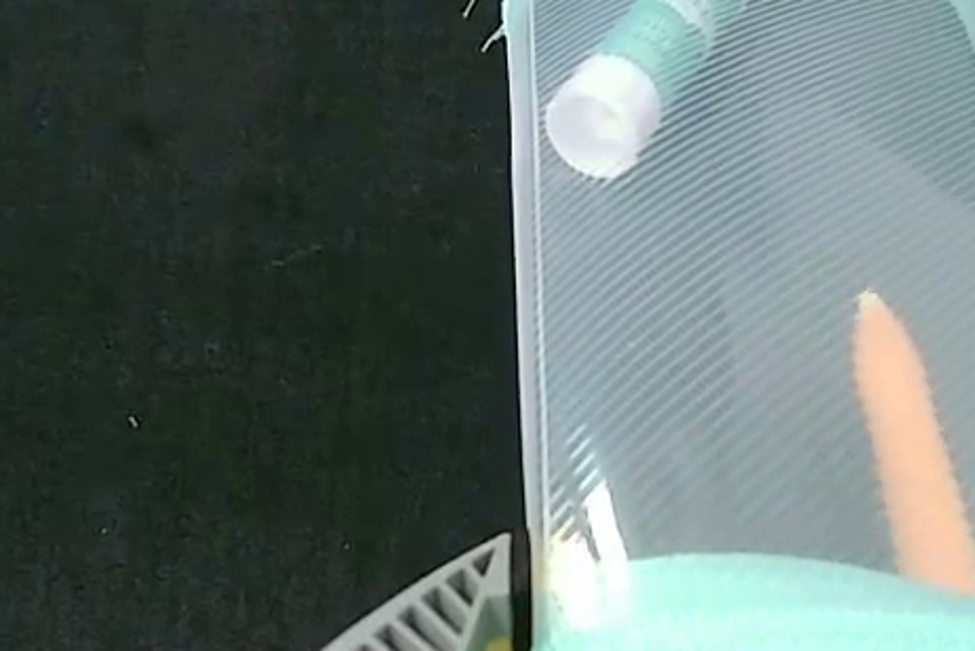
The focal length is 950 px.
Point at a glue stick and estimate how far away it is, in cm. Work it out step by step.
Position in the image: (651, 36)
Edge pixels: (626, 13), (700, 66)
Apparent size = sqrt((700 - 626)^2 + (66 - 13)^2) = 91 px
Physical size ≈ 2.0 cm
Depth = focal length * physical size / apparent size = 950 * 2.0 / 91 = 20.9 cm
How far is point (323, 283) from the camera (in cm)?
23.5
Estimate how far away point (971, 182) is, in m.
0.20
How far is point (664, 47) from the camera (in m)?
0.20
